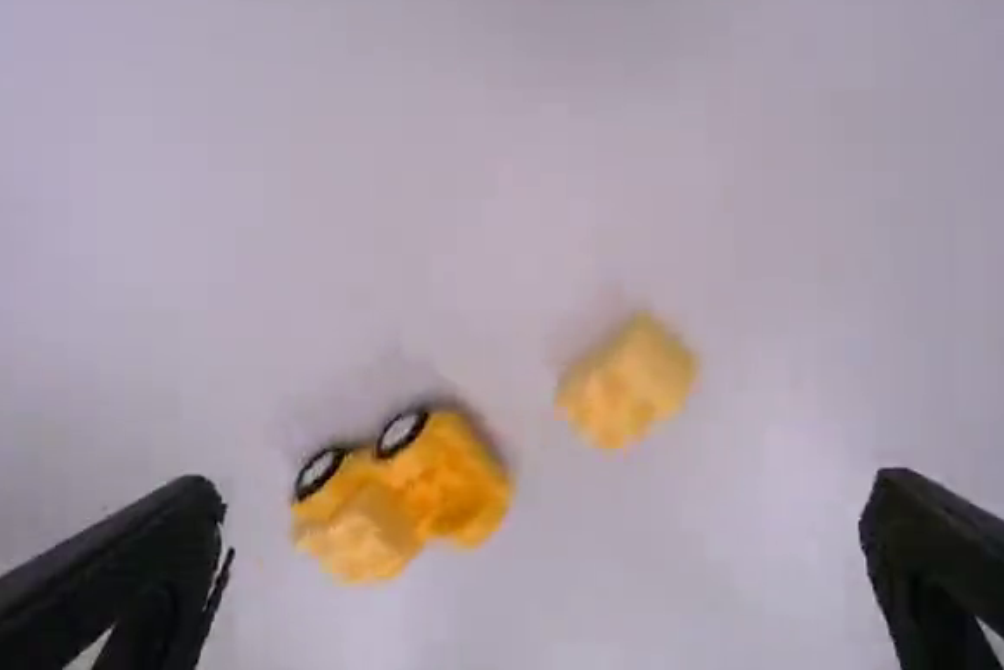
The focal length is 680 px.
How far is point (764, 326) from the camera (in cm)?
26.0
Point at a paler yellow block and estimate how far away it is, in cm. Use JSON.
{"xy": [634, 383], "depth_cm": 25.8}
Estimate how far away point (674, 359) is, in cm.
26.3
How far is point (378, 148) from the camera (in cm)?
24.1
